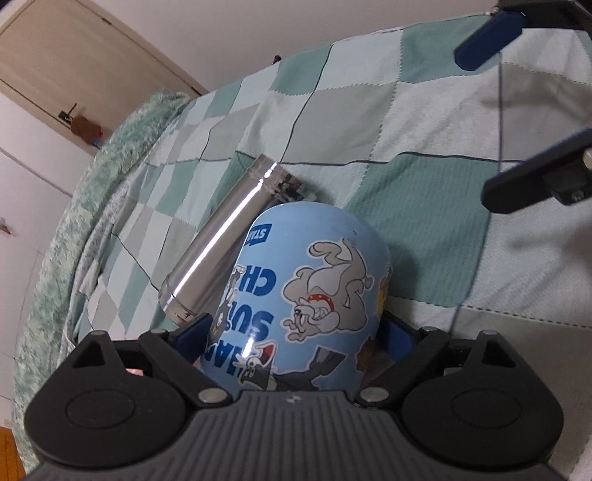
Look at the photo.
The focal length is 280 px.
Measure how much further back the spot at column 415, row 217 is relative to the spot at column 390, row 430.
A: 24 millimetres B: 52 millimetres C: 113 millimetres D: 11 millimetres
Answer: C
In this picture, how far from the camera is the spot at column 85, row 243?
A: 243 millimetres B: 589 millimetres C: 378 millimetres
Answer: B
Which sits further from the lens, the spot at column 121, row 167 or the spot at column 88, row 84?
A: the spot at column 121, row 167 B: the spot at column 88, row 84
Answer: B
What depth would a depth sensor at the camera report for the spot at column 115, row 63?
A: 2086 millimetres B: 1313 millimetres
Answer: B
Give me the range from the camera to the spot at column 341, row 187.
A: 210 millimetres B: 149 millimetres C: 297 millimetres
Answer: A
